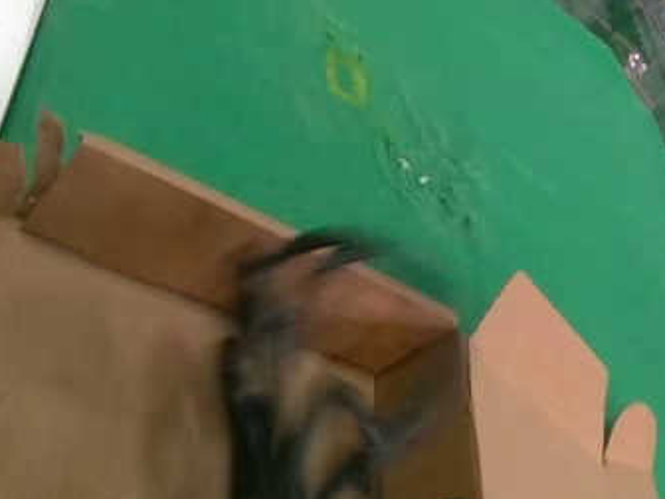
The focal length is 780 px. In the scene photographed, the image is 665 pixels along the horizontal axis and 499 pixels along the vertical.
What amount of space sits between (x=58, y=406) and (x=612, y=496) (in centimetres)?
31.6

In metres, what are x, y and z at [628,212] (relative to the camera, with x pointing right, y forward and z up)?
(0.243, 0.648, 0.030)

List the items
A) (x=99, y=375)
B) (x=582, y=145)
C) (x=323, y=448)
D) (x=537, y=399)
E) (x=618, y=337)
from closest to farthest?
(x=99, y=375) < (x=323, y=448) < (x=537, y=399) < (x=618, y=337) < (x=582, y=145)

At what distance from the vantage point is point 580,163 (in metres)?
0.635

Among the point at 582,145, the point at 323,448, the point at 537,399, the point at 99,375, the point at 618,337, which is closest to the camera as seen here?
the point at 99,375

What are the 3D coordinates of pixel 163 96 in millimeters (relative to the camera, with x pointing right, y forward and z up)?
(-79, 358, 72)

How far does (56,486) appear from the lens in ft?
0.784

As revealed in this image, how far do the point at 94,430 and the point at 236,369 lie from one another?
6.6 cm

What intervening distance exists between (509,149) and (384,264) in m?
0.203

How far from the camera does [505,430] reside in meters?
0.331

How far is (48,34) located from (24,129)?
0.183ft

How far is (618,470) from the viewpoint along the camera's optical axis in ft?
1.480

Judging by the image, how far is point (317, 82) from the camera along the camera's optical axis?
0.446 meters

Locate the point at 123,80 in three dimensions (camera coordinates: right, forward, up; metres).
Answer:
(-0.095, 0.347, 0.077)

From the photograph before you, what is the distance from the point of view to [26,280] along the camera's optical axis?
262 millimetres

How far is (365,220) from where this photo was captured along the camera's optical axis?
0.414 metres

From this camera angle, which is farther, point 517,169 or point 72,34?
point 517,169

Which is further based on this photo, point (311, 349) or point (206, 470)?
point (311, 349)

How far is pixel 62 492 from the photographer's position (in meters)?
0.239

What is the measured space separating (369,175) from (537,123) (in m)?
0.235

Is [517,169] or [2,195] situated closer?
[2,195]

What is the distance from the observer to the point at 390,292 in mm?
311

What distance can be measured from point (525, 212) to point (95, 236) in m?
0.339
